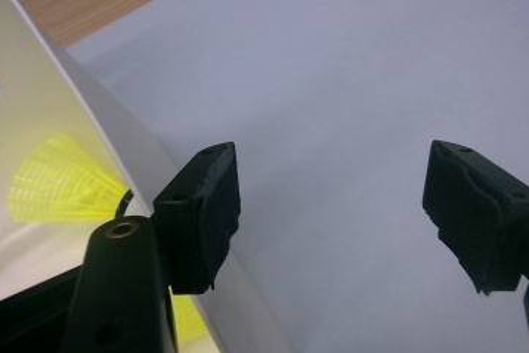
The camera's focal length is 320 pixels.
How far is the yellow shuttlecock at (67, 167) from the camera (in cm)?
24.1
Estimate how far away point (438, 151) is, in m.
0.098
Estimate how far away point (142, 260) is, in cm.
6.3
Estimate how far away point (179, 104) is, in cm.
28.1
